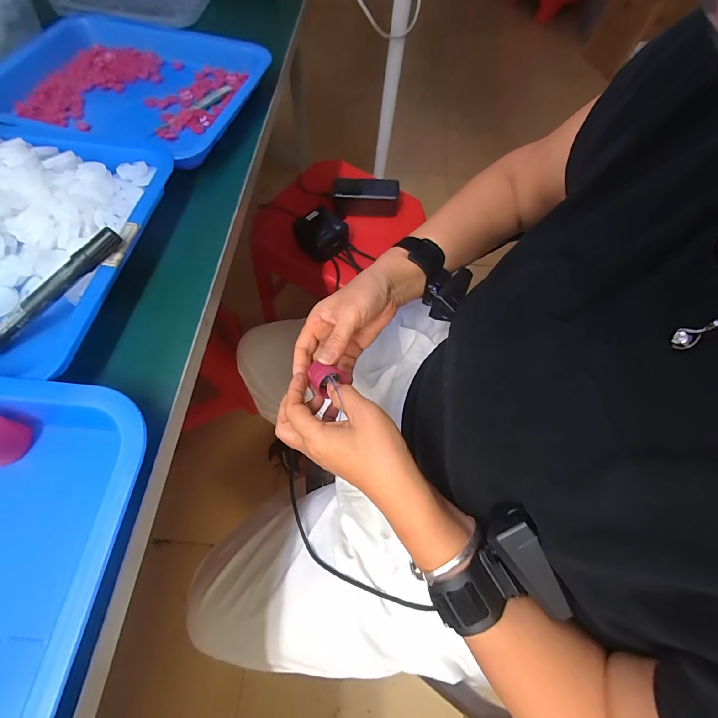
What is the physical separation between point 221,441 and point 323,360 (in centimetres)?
78.8

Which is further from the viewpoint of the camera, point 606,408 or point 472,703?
point 472,703

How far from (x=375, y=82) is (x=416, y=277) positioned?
145.5cm

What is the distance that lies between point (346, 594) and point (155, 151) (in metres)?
0.53

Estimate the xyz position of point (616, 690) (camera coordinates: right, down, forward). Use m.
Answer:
(0.158, 0.203, 0.200)

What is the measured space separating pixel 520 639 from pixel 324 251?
23.00 inches

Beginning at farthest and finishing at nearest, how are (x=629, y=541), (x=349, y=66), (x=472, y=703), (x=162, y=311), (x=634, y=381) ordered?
(x=349, y=66) > (x=472, y=703) > (x=162, y=311) > (x=634, y=381) > (x=629, y=541)

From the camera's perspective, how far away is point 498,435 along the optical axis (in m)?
0.25

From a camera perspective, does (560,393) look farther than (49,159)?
No

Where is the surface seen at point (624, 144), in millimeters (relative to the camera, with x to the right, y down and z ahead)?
(194, -157, 238)

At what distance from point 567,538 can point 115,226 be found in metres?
0.41

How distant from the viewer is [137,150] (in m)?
0.32

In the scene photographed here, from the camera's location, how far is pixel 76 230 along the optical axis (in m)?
0.28

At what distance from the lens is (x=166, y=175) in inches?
12.13

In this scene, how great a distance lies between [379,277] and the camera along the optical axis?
13.34 inches

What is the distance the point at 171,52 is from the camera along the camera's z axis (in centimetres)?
42.4

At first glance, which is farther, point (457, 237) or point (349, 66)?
point (349, 66)

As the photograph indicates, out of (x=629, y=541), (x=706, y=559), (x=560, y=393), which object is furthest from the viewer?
(x=560, y=393)

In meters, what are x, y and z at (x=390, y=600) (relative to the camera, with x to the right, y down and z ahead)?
(0.036, 0.278, 0.376)

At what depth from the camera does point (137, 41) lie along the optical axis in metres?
0.43

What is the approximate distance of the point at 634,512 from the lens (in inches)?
6.57

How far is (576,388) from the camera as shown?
22.6 centimetres

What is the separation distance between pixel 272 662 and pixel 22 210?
21.59 inches
